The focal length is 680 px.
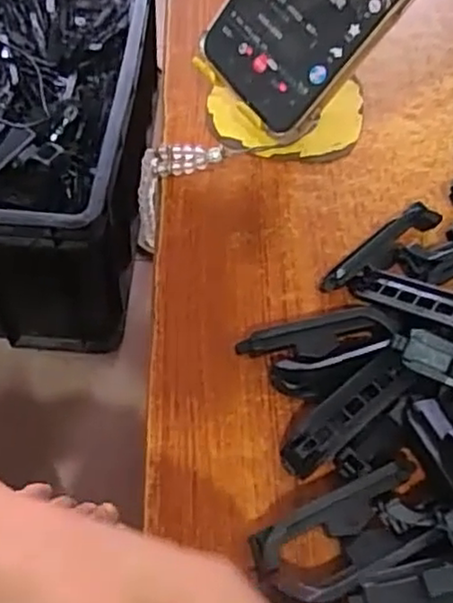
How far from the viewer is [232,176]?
0.375m

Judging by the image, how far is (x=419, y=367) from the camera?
29.7 centimetres

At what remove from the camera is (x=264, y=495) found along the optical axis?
290 millimetres

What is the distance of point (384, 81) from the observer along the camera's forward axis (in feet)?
1.395

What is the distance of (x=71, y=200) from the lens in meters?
0.774

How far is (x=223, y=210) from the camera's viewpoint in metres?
0.361

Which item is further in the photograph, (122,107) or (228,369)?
(122,107)

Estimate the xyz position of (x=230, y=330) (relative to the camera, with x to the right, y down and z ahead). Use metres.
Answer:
(0.001, 0.013, 0.326)

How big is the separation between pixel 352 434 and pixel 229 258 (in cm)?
10.8

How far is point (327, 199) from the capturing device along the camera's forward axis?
14.66 inches

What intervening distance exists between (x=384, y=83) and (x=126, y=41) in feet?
1.879

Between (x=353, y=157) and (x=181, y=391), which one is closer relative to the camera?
(x=181, y=391)

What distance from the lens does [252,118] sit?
0.354 meters

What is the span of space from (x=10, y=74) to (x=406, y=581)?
2.728 feet

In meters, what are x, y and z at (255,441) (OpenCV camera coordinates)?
(0.012, 0.060, 0.300)

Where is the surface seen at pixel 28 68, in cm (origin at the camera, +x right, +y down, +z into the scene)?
(-26.8, -31.6, 89.4)

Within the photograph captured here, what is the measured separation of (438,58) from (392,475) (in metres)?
0.284

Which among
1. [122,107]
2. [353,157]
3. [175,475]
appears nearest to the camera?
[175,475]

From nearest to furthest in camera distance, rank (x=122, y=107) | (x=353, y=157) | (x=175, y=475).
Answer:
1. (x=175, y=475)
2. (x=353, y=157)
3. (x=122, y=107)

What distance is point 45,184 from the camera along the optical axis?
76.4 cm

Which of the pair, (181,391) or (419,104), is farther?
(419,104)

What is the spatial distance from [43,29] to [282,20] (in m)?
0.710

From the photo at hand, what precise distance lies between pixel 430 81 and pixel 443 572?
0.982 ft
